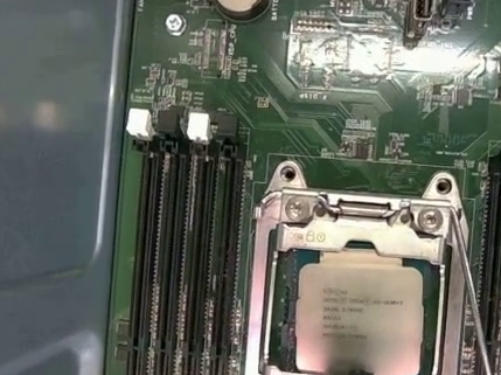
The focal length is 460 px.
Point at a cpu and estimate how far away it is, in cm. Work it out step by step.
Position in the image: (360, 312)
Edge pixels: (295, 309), (423, 319)
Size in the image = √((423 - 295)² + (319 - 309)²) = 128 px
Actual size ≈ 4.4 cm
Distance from the camera = focal length × actual size / size in the image = 460 × 4.4 / 128 = 15.8 cm
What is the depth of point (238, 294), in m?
0.17
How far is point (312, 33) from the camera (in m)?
0.17
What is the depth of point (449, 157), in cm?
16.8
